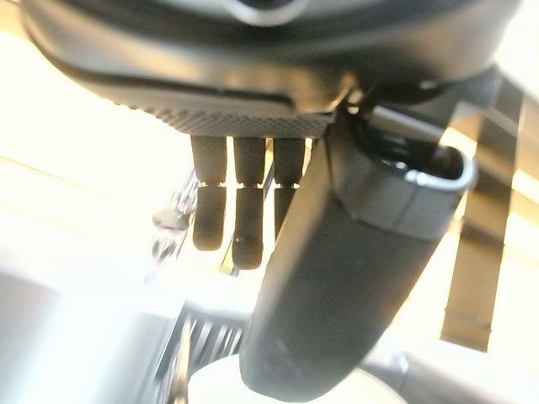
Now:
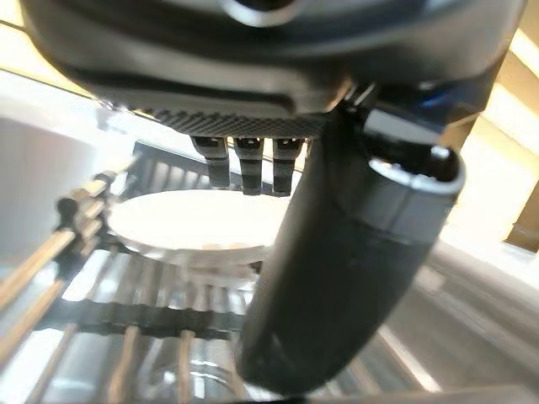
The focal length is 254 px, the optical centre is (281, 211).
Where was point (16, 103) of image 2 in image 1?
[67, 268]
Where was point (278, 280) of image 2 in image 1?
on the gripper
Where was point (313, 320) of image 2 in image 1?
on the gripper
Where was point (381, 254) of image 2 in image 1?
on the gripper
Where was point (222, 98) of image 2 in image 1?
on the gripper
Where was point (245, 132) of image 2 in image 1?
on the gripper
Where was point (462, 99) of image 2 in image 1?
on the gripper
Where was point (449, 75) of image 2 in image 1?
on the gripper
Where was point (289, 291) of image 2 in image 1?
on the gripper
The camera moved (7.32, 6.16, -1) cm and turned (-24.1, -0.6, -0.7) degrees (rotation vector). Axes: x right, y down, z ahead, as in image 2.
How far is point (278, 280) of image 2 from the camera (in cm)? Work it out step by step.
In image 1: it moves with the camera, so can't triangulate
Estimated depth ≈ 6.8 cm
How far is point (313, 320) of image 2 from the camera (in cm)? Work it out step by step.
In image 1: it moves with the camera, so can't triangulate
Estimated depth ≈ 6.6 cm
